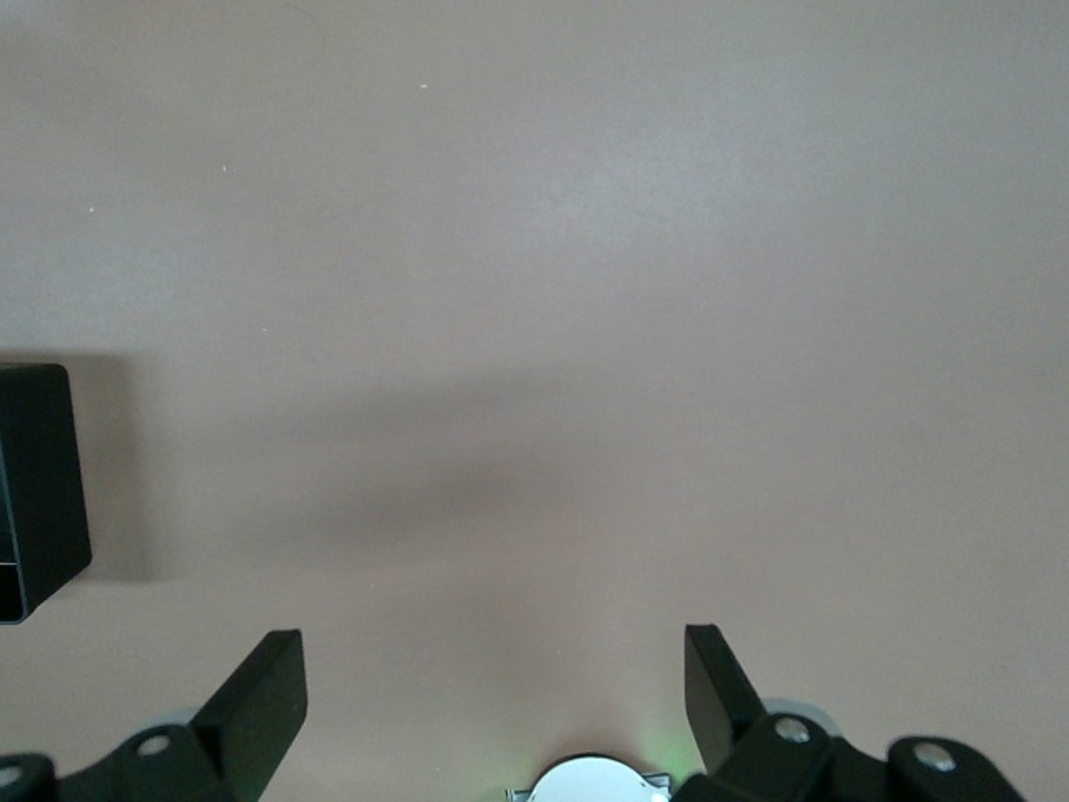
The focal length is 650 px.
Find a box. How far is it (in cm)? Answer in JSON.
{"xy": [35, 485], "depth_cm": 60.7}
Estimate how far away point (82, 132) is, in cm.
60.9
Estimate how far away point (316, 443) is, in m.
0.665
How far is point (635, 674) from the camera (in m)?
0.707
